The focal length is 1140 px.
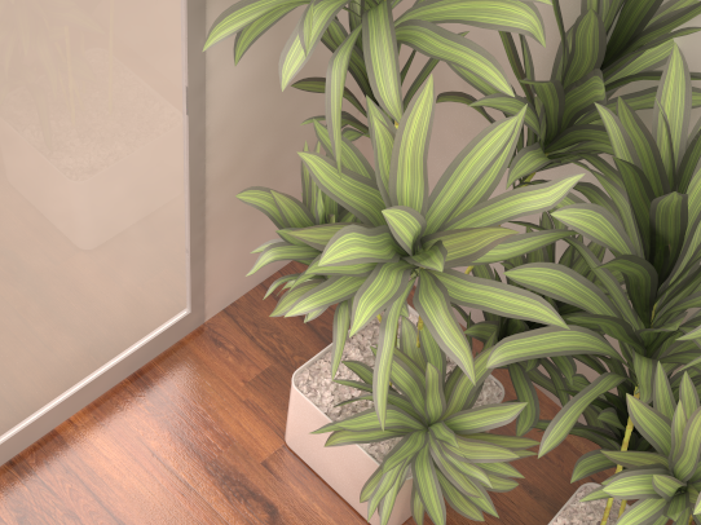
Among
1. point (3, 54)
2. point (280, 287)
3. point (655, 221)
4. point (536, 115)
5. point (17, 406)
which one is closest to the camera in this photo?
point (655, 221)

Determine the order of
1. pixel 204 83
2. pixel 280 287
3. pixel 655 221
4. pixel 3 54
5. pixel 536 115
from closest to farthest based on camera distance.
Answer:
pixel 655 221 < pixel 3 54 < pixel 536 115 < pixel 204 83 < pixel 280 287

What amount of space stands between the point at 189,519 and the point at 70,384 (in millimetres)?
484

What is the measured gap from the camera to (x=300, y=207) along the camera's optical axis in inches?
90.3

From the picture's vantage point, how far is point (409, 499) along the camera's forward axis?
293 centimetres

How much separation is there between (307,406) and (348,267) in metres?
1.08

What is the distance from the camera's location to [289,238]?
2271 millimetres

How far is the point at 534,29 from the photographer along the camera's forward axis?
208 cm

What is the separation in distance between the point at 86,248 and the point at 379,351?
95cm

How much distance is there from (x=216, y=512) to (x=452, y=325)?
1327 mm

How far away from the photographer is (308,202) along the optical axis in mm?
2313

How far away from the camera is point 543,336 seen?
2.26m

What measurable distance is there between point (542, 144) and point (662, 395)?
708 mm

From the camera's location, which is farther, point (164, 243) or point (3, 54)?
point (164, 243)

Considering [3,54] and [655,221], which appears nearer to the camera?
[655,221]

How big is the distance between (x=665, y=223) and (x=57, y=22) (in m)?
1.18

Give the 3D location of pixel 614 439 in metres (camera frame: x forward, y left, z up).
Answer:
(2.60, -0.60, -0.40)

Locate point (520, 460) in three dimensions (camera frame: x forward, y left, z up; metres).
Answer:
(3.23, -0.49, -0.57)

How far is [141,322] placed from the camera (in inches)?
123

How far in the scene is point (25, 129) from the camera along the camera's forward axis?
2320 millimetres

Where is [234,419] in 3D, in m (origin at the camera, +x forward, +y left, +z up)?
(3.22, 0.33, -0.45)

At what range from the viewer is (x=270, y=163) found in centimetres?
314

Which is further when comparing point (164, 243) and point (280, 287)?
point (280, 287)
